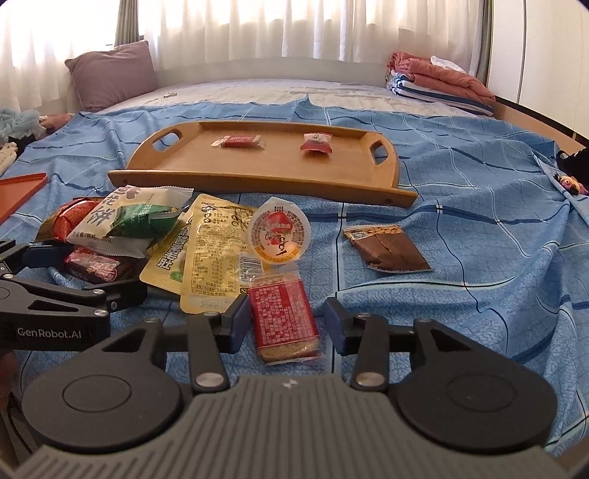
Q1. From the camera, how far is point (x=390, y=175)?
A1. The camera is 292 mm from point (x=390, y=175).

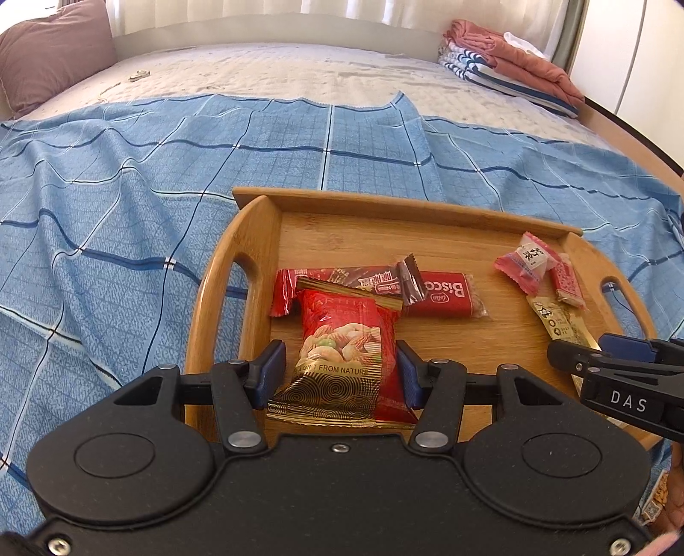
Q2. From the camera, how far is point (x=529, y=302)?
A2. The camera is 219 mm from point (x=529, y=302).

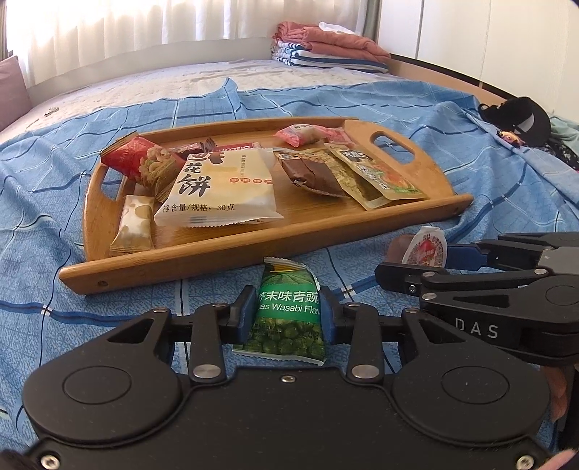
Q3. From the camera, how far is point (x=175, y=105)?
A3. The camera is 457 mm from point (x=175, y=105).

